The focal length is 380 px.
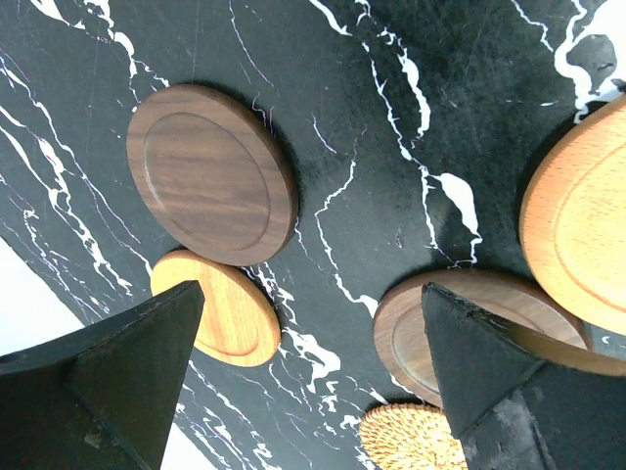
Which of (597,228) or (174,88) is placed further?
(174,88)

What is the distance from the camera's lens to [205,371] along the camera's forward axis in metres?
0.29

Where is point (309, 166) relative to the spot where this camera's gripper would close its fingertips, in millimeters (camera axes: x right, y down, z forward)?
(0, -48, 6)

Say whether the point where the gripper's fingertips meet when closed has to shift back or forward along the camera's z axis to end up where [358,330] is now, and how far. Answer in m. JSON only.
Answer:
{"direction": "forward", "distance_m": 0.049}

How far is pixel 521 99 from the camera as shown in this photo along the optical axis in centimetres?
11.2

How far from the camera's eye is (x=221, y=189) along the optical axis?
0.565ft

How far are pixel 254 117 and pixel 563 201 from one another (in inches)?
4.41

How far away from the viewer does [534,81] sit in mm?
109

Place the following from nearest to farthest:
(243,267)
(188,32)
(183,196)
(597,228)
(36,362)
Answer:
1. (36,362)
2. (597,228)
3. (188,32)
4. (183,196)
5. (243,267)

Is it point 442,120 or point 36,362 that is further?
point 442,120

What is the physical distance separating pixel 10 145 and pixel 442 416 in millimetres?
297

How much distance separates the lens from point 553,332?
14.5 centimetres

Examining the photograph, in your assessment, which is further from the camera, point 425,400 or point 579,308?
point 425,400

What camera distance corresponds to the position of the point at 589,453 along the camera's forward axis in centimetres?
6.1

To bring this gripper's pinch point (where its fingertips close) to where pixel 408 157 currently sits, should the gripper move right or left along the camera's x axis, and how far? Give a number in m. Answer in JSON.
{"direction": "right", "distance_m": 0.036}

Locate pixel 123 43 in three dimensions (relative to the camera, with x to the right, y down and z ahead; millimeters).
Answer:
(-80, -81, 158)

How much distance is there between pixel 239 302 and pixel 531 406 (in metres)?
0.17

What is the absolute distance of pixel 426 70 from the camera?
119 millimetres

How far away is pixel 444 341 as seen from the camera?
0.12 meters

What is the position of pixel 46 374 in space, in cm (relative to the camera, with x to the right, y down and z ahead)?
(-4.6, 2.3, 6.4)

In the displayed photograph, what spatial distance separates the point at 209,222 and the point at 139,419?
10.6 centimetres

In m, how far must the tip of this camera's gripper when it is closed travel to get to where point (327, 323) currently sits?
0.06

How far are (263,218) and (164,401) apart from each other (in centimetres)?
8.5

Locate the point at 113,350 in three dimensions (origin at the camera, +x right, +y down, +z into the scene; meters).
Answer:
(-0.045, 0.025, 0.085)

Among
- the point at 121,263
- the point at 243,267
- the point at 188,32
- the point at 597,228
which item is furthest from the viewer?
the point at 121,263

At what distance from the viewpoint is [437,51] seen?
114mm

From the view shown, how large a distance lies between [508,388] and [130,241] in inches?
8.78
